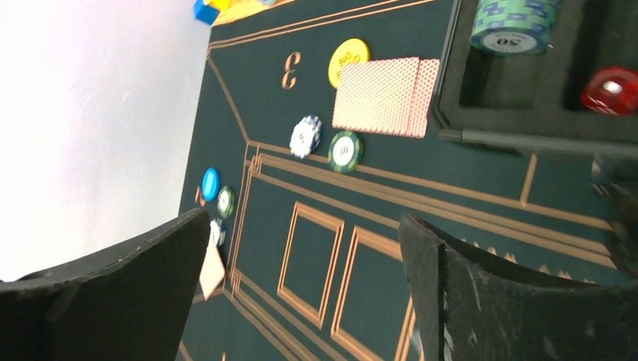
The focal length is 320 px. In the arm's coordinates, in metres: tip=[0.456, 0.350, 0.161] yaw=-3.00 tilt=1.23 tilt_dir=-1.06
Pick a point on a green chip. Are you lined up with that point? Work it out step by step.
Green chip: pixel (346, 150)
Where the gripper would land if it went straight down: (442, 226)
Error right in the picture ≈ -0.087 m
Error up in the picture ≈ 0.077 m
Picture right, in the arm's axes = (cos(yaw), sin(yaw)) = (cos(-3.00), sin(-3.00)) = (-0.990, -0.141)
Picture up, in the arm's axes = (-sin(yaw), cos(yaw)) = (0.141, -0.990)
Move = error right × picture right + error up × picture up = -0.087 × (-0.990, -0.141) + 0.077 × (0.141, -0.990) = (0.097, -0.064) m
Goal = tip + move = (0.456, 0.350) + (0.097, -0.064) = (0.553, 0.286) m
Distance to move = √(0.097² + (-0.064)²) = 0.116 m
Lined up (within 0.02 m)? 0.116 ≥ 0.02, so no
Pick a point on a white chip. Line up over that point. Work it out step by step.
White chip: pixel (304, 136)
Where the gripper would land if it went straight down: (442, 226)
Error right in the picture ≈ -0.144 m
Error up in the picture ≈ 0.104 m
Picture right, in the arm's axes = (cos(yaw), sin(yaw)) = (cos(-3.00), sin(-3.00)) = (-0.990, -0.141)
Picture up, in the arm's axes = (-sin(yaw), cos(yaw)) = (0.141, -0.990)
Move = error right × picture right + error up × picture up = -0.144 × (-0.990, -0.141) + 0.104 × (0.141, -0.990) = (0.157, -0.083) m
Goal = tip + move = (0.456, 0.350) + (0.157, -0.083) = (0.613, 0.267) m
Distance to move = √(0.157² + (-0.083)²) = 0.178 m
Lined up before moving (within 0.02 m)? 0.178 ≥ 0.02, so no
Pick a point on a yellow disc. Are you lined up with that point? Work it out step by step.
Yellow disc: pixel (349, 58)
Where the gripper would land if it went straight down: (442, 226)
Error right in the picture ≈ -0.079 m
Error up in the picture ≈ 0.172 m
Picture right, in the arm's axes = (cos(yaw), sin(yaw)) = (cos(-3.00), sin(-3.00)) = (-0.990, -0.141)
Picture up, in the arm's axes = (-sin(yaw), cos(yaw)) = (0.141, -0.990)
Move = error right × picture right + error up × picture up = -0.079 × (-0.990, -0.141) + 0.172 × (0.141, -0.990) = (0.102, -0.159) m
Goal = tip + move = (0.456, 0.350) + (0.102, -0.159) = (0.558, 0.191) m
Distance to move = √(0.102² + (-0.159)²) = 0.189 m
Lined up (within 0.02 m)? 0.189 ≥ 0.02, so no
